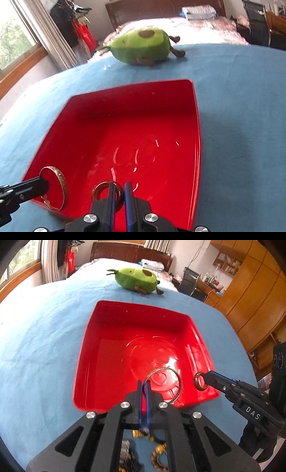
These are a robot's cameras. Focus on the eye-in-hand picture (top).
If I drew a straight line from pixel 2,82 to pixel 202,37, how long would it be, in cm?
about 197.3 centimeters
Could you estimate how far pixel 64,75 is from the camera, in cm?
about 65.6 centimeters
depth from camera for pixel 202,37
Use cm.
about 139.5 centimeters
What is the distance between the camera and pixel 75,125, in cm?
about 33.2 centimeters
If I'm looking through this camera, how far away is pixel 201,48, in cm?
about 48.1 centimeters
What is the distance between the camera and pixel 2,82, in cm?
about 110.7 centimeters
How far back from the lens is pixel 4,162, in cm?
about 33.9 centimeters
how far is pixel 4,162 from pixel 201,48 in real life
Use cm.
about 71.8 centimeters
